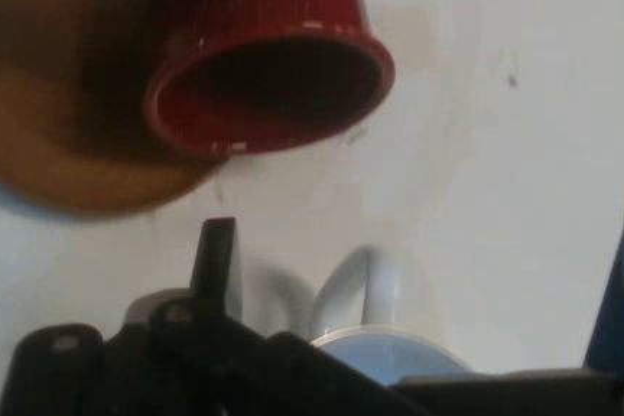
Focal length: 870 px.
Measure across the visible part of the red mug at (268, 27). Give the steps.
Real size ≈ 8.1 cm
Opposite edges: (153, 46), (364, 12)
Size in the image = √((364 - 153)² + (46 - 12)²) = 214 px
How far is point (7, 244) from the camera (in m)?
0.37
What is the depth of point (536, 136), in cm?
48.0
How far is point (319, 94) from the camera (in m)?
0.38
